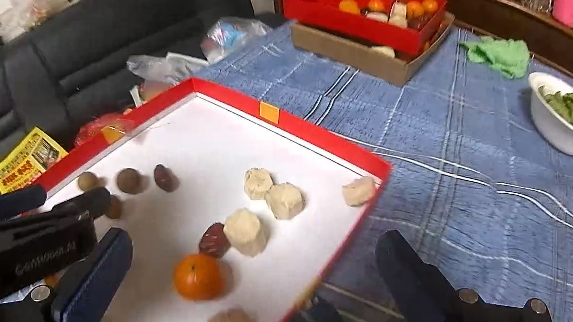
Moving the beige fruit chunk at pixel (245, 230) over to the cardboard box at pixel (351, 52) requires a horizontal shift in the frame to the right.
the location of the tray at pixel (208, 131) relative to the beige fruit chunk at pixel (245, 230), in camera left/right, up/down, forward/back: 4.4 cm to the left, 7.6 cm up and 12.3 cm forward
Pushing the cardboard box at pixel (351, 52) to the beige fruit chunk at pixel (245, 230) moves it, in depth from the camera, closer
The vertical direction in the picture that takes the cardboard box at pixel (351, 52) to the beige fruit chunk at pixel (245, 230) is down.
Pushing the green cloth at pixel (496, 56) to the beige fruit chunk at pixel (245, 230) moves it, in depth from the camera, closer
